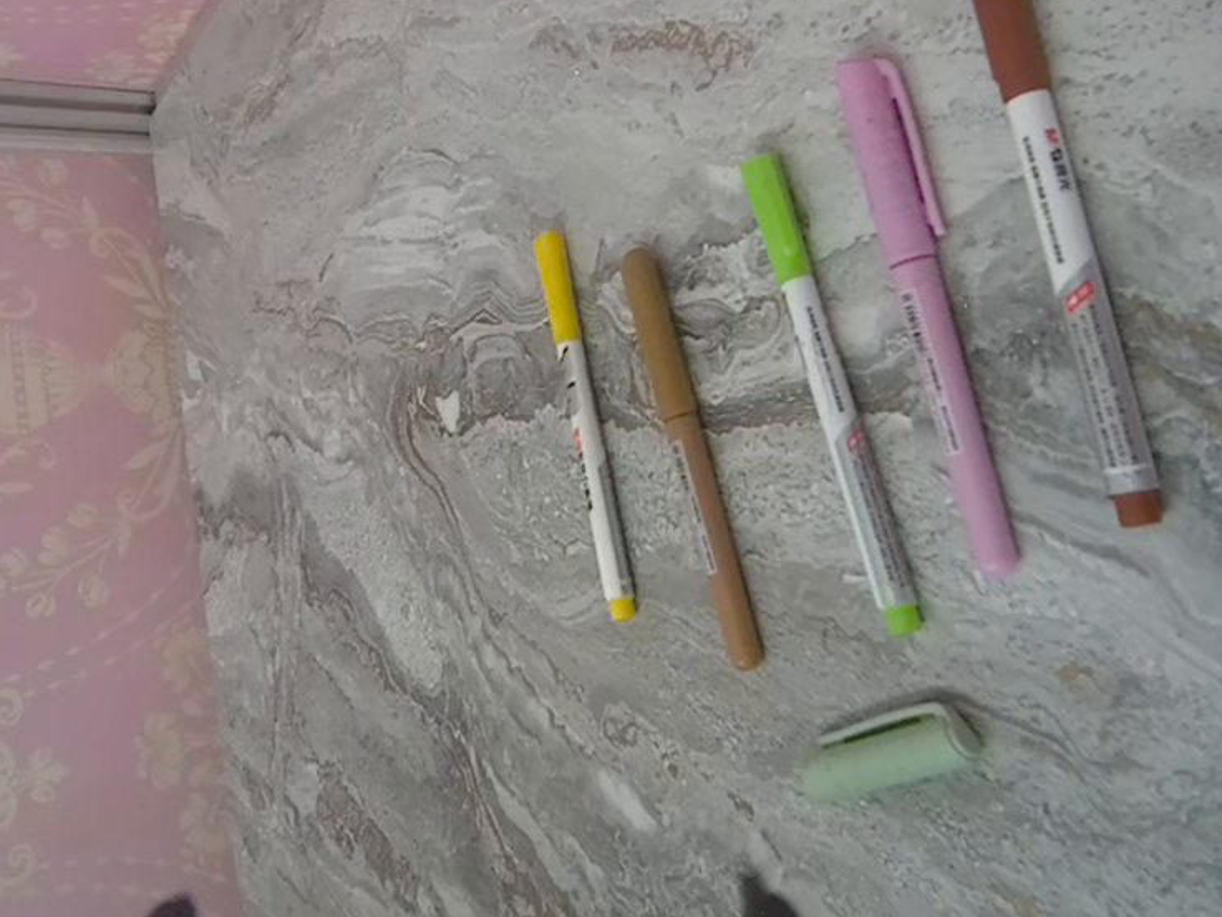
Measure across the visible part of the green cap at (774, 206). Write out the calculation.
Actual size ≈ 3.8 cm
Edge pixels: (757, 159), (800, 279)
Size in pixels = √((800 − 757)² + (279 − 159)²) = 127 px
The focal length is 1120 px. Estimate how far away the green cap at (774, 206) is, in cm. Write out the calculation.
Depth = focal length × actual size / size in pixels = 1120 × 3.8 / 127 = 33.5 cm
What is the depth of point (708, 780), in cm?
38.7
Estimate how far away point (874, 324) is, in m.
0.325
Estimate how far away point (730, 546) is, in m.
0.371
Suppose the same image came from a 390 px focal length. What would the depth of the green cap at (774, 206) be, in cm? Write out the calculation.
Depth = focal length × actual size / size in pixels = 390 × 3.8 / 127 = 11.7 cm
